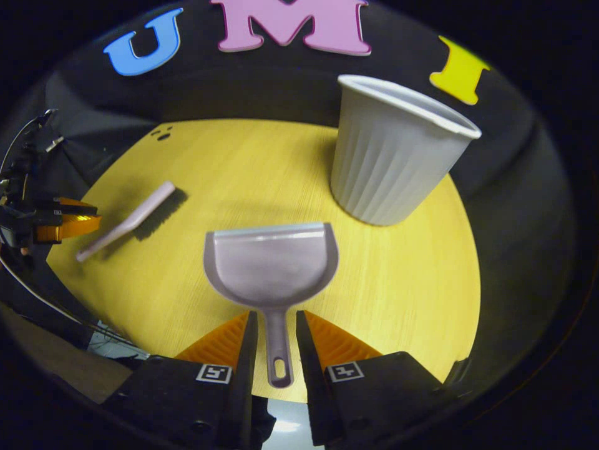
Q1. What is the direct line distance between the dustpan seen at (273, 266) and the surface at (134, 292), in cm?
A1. It comes to 25.3cm.

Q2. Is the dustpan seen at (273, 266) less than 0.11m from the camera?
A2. no

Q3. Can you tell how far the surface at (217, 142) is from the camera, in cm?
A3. Roughly 49.7cm.

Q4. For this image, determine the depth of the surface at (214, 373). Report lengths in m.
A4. It's roughly 0.055m from the lens.

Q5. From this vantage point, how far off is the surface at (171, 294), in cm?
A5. 24.6cm, roughly.

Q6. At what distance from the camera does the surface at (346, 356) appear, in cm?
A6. Depth: 8.1cm.

